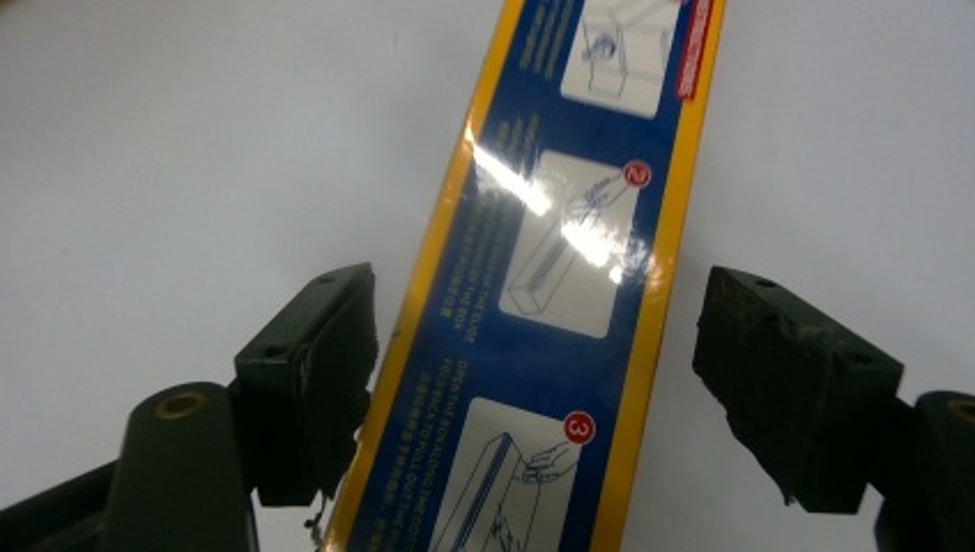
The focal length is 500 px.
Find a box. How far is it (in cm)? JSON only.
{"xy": [495, 463], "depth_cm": 9.1}
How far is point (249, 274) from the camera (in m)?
0.154
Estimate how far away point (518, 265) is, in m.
0.100
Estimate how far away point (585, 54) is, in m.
0.112
